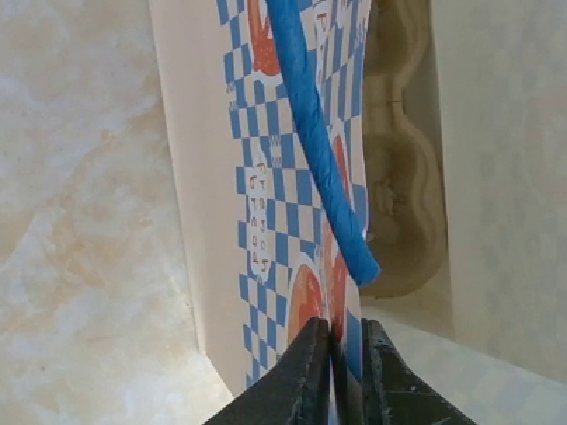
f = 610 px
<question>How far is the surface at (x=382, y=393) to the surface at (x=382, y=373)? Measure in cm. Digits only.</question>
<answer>1</answer>
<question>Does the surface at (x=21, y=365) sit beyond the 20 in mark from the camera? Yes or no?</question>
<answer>No</answer>
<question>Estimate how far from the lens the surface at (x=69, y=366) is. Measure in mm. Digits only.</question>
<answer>360</answer>
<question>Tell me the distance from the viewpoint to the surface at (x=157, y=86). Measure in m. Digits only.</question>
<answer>0.36</answer>
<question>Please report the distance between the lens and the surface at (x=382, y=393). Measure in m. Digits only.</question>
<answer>0.09</answer>
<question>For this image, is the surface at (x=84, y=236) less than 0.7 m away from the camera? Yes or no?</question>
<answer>Yes</answer>
